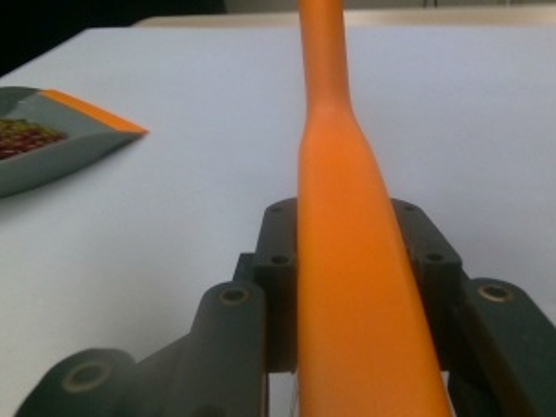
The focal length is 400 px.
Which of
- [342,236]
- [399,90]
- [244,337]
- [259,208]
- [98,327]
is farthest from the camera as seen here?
[399,90]

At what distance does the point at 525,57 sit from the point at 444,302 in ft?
0.855

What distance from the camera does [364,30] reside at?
353 mm

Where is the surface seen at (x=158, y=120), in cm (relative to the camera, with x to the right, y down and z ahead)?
(-9.0, -6.7, 31.0)

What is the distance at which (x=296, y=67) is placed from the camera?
0.329 meters

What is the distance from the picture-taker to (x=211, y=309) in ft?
0.224

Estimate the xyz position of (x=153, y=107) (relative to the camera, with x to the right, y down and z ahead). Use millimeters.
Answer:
(-101, -82, 331)

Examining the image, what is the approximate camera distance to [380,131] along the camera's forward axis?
0.773 feet

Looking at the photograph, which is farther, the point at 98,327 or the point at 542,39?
the point at 542,39

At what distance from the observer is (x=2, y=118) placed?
35.6cm

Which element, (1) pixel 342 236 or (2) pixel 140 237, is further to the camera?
(2) pixel 140 237

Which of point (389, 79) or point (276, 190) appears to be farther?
point (389, 79)

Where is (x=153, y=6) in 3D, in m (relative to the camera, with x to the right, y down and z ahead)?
(-0.341, -0.556, 1.113)

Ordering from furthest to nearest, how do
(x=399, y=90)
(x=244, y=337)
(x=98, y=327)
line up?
(x=399, y=90)
(x=98, y=327)
(x=244, y=337)

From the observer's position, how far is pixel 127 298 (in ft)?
0.606

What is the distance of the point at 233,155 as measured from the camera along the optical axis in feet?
0.826

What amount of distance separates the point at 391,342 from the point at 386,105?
0.708 feet

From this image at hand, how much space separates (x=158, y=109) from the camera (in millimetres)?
324

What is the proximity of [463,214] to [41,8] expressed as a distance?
105.4 cm

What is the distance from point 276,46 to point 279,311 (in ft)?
1.100

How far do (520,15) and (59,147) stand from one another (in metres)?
0.399

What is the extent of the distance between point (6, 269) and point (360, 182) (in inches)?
8.15

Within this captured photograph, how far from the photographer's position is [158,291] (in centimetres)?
18.4
